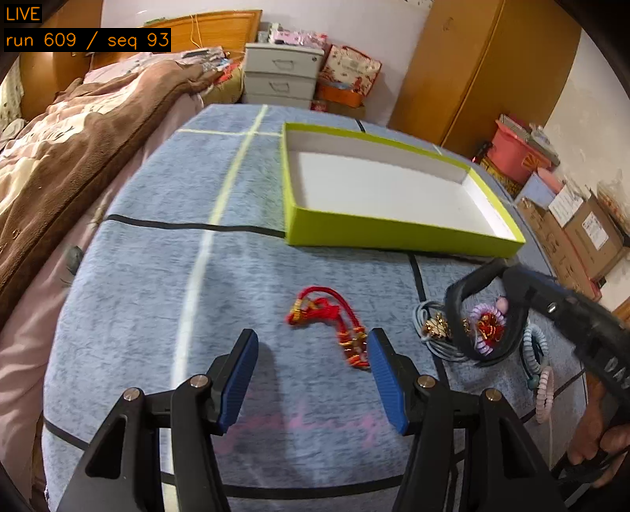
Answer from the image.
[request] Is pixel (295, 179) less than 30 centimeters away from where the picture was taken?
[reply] yep
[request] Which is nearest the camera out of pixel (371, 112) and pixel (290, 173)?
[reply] pixel (290, 173)
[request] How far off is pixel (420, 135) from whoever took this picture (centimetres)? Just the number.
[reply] 107.8
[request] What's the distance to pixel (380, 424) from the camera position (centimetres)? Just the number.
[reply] 11.0
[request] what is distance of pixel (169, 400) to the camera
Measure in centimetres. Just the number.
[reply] 6.7
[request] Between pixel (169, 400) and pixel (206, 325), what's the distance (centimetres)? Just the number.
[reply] 5.9
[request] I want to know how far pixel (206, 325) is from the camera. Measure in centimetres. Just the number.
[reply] 12.3
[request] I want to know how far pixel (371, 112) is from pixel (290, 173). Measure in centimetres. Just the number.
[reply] 174.7
